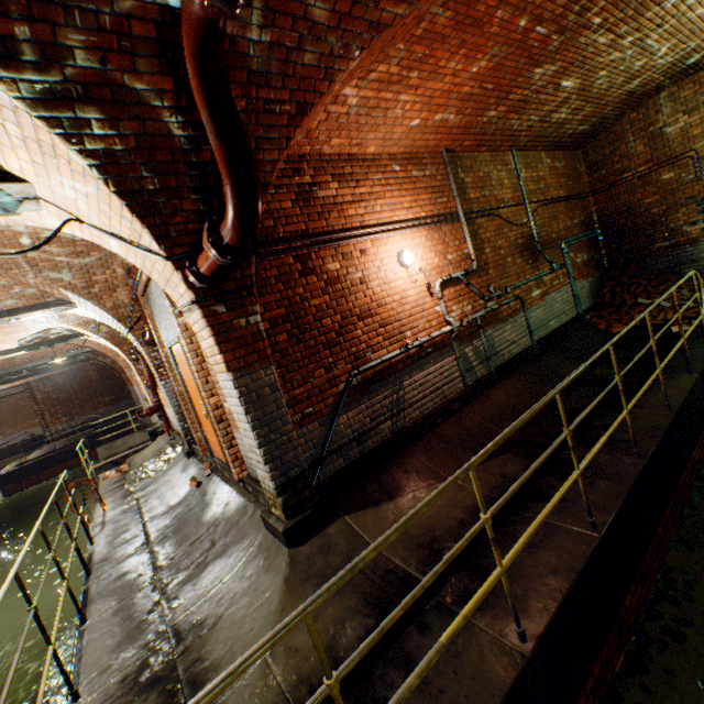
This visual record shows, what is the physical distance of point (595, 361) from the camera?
6453 mm

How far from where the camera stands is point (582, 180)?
904 centimetres

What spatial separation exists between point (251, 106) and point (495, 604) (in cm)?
438

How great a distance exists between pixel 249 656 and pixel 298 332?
3080 millimetres

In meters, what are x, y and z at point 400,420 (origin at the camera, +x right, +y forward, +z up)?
(0.68, 4.88, -0.95)

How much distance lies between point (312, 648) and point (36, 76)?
166 inches

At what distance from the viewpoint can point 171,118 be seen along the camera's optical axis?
2.59 meters

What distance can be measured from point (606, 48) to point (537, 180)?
286 centimetres

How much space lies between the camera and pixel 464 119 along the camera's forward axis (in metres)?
5.25

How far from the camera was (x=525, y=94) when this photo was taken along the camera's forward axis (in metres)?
5.32

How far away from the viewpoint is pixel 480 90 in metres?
4.74

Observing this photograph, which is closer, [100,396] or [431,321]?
[431,321]

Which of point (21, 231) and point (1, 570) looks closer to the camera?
point (21, 231)

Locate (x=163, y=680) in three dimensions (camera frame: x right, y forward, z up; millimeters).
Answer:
(-1602, 2988, -2788)

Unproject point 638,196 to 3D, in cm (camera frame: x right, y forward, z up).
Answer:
(686, 842, 372)

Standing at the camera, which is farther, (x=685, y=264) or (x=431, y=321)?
(x=685, y=264)

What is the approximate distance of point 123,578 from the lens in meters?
4.77

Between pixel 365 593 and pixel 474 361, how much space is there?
3.97m

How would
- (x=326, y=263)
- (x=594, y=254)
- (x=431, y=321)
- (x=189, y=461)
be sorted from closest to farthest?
(x=326, y=263), (x=431, y=321), (x=189, y=461), (x=594, y=254)

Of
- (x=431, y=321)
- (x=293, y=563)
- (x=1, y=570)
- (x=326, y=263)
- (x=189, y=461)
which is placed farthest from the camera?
(x=1, y=570)

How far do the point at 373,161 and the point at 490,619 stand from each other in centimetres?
532

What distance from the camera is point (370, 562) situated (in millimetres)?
3320

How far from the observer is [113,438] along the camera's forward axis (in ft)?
59.6
